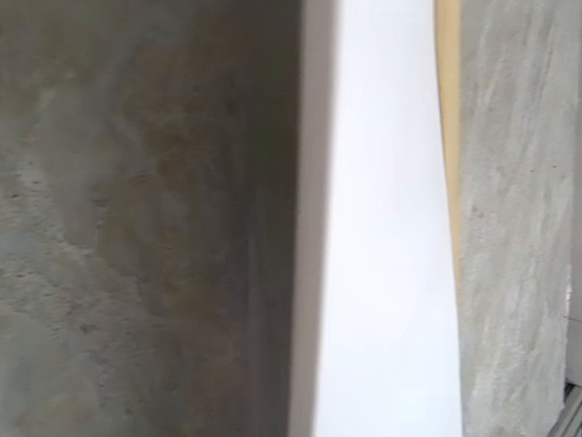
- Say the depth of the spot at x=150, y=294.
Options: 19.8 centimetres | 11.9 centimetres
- 19.8 centimetres
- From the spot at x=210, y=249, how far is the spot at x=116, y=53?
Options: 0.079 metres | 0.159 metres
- 0.079 metres
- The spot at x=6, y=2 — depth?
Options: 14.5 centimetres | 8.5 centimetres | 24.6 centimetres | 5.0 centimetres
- 14.5 centimetres
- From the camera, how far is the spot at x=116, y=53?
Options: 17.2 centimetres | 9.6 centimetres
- 17.2 centimetres
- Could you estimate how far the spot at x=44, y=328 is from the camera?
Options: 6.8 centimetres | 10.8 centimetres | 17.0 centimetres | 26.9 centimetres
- 17.0 centimetres
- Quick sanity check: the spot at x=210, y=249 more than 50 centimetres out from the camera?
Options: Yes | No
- No
